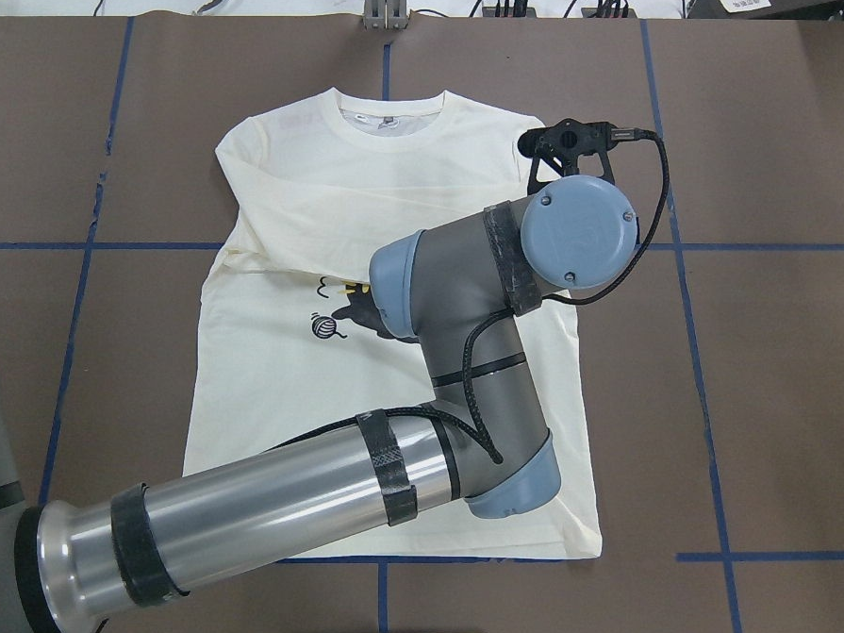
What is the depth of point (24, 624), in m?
0.398
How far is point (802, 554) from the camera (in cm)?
76.5
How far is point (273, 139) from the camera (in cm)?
95.4
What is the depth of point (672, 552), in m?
0.764
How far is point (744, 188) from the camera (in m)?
0.938
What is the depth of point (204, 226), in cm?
90.3
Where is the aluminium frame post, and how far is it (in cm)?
(385, 8), 98.9 cm
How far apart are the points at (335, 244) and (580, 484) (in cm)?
43.9
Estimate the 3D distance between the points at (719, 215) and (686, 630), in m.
0.546
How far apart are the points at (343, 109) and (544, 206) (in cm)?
61.6
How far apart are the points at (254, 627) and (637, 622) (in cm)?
42.7
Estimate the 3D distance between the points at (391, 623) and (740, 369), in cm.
53.5
